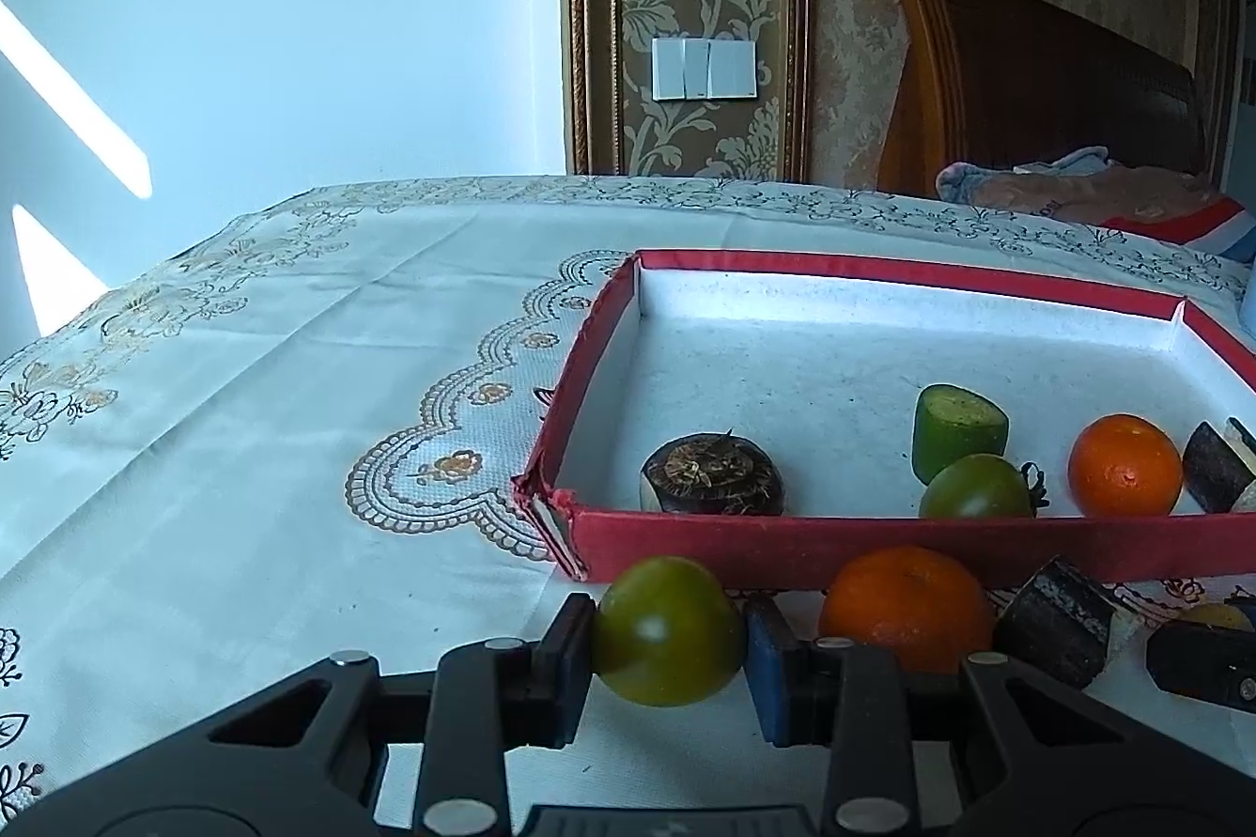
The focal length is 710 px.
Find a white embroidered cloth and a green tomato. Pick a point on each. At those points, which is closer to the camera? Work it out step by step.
White embroidered cloth: pixel (260, 458), depth ≈ 24.7 cm
Green tomato: pixel (667, 632), depth ≈ 13.2 cm
Compare the depths: 13.2 < 24.7
Closer: green tomato
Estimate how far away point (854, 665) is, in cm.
9.4
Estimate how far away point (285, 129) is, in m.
0.716
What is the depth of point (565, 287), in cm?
39.1
